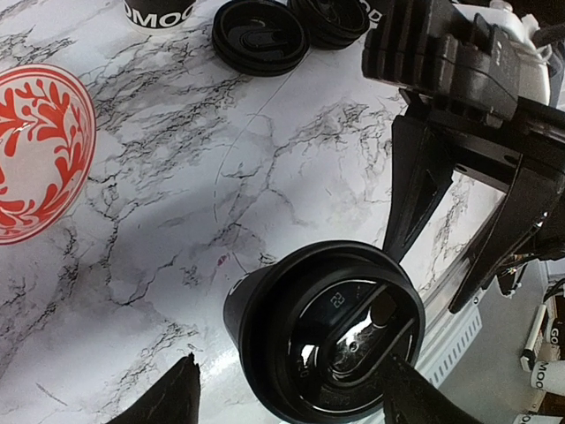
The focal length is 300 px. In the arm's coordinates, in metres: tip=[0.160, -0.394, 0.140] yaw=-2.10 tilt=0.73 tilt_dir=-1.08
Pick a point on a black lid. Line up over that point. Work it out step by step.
Black lid: pixel (259, 39)
Where the gripper would land: (281, 367)
Error right in the image: about 0.023 m (as if seen from straight overhead; perspective puts the point's pixel left of the landing spot)
Error up in the image: about 0.243 m
Image right, in the arm's axes = (cos(yaw), sin(yaw)) = (cos(-2.10), sin(-2.10)) = (-0.505, -0.863)
Image up, in the arm's axes = (-sin(yaw), cos(yaw)) = (0.863, -0.505)
Move = error right * image right + error up * image up = 0.023 * (-0.505, -0.863) + 0.243 * (0.863, -0.505) = (0.198, -0.143) m
New position = tip + move = (0.160, -0.394) + (0.198, -0.143) = (0.358, -0.537) m
Length of the move = sqrt(0.198^2 + (-0.143)^2) = 0.244 m
Lined up already (within 0.02 m)? 0.244 >= 0.02, so no
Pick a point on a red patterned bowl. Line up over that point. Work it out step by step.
Red patterned bowl: pixel (48, 118)
Where the gripper would land: (281, 367)
Error right in the image: about -0.138 m
Error up in the image: about 0.136 m
Image right, in the arm's axes = (cos(yaw), sin(yaw)) = (cos(-2.10), sin(-2.10)) = (-0.505, -0.863)
Image up, in the arm's axes = (-sin(yaw), cos(yaw)) = (0.863, -0.505)
Move = error right * image right + error up * image up = -0.138 * (-0.505, -0.863) + 0.136 * (0.863, -0.505) = (0.187, 0.050) m
New position = tip + move = (0.160, -0.394) + (0.187, 0.050) = (0.347, -0.344) m
Length of the move = sqrt(0.187^2 + 0.050^2) = 0.194 m
Lined up already (within 0.02 m)? 0.194 >= 0.02, so no
